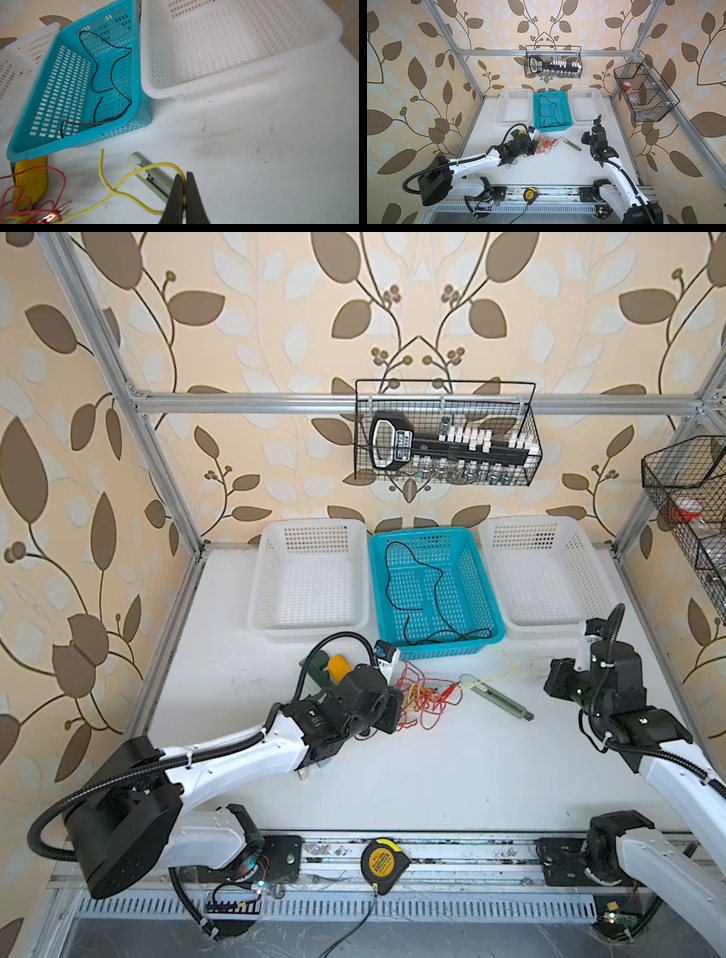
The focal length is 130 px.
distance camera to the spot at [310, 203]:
17.0 cm
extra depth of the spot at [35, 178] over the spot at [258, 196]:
9.3 cm
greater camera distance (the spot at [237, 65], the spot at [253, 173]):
the spot at [237, 65]
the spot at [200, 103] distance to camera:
27.0 cm
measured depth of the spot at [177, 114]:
27.5 cm
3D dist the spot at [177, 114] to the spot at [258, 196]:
18.9 cm
